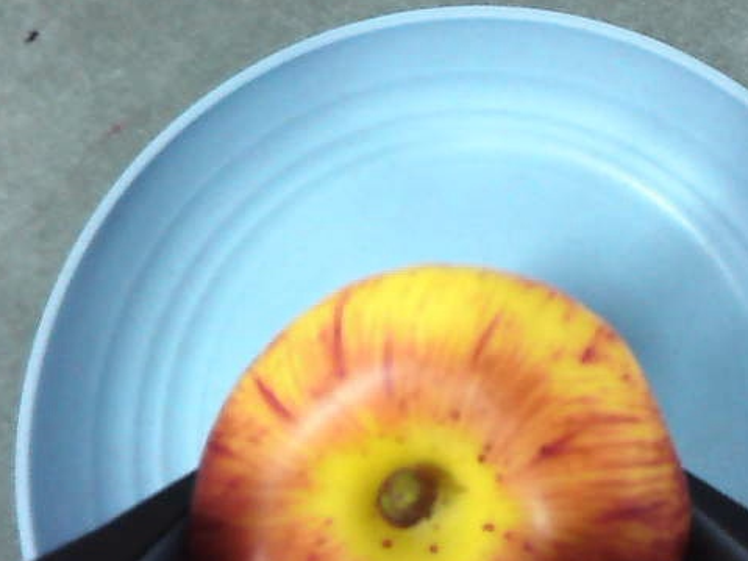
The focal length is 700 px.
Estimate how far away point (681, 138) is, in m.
0.182
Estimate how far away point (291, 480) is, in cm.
8.5
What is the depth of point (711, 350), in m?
0.180
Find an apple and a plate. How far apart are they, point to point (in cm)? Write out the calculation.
Apple: at (441, 463), depth ≈ 8.4 cm
Plate: at (555, 149), depth ≈ 19.4 cm
Offset across the image ≈ 7.2 cm
Depth offset = 19.4 − 8.4 = 11.0 cm
Distance = √(offset across the image² + depth offset²) = √(7.2² + 11.0²) = 13.1 cm
